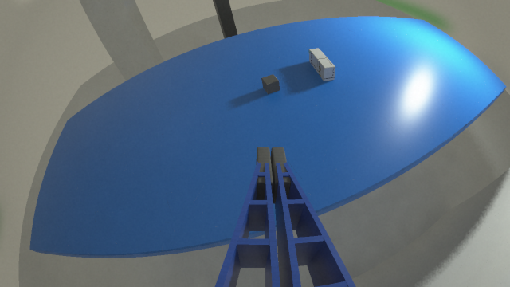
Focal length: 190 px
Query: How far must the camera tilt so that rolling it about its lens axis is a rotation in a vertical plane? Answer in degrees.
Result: 53 degrees
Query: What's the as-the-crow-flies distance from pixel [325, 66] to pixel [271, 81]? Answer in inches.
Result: 4.0 inches
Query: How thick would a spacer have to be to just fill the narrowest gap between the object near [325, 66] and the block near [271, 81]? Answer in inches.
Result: 3.3 inches
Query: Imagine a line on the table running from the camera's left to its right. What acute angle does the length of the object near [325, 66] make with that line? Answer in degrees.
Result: 82 degrees
